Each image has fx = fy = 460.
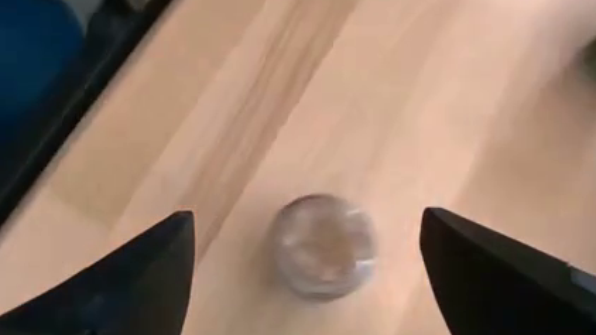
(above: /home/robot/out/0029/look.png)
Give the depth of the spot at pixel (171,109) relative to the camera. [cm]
Maybe 24.0cm.

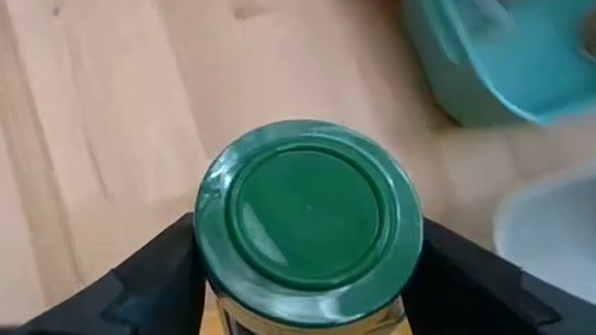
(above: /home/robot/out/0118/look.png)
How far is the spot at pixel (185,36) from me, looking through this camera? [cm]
29.5cm from the camera.

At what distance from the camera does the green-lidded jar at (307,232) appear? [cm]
Depth: 8.7cm.

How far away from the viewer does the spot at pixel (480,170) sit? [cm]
Roughly 30.1cm.

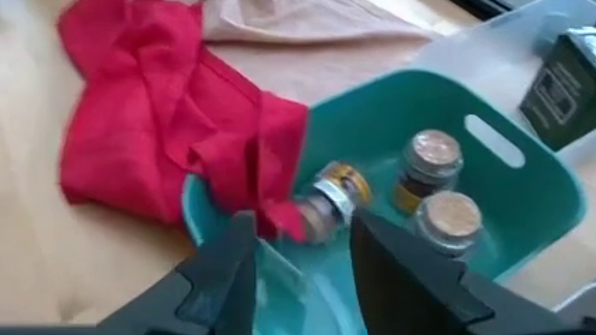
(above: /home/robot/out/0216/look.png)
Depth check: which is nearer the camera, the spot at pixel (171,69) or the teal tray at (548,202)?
Pretty sure it's the teal tray at (548,202).

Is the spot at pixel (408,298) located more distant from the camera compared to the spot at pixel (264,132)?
Nope.

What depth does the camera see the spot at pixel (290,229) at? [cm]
That's 27.5cm.

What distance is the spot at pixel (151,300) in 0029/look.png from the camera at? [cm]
The spot at pixel (151,300) in 0029/look.png sits about 7.4cm away.

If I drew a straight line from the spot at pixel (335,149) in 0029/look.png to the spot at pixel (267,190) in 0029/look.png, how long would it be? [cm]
4.1cm or so.

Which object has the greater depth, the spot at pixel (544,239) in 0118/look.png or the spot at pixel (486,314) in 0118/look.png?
That's the spot at pixel (544,239) in 0118/look.png.

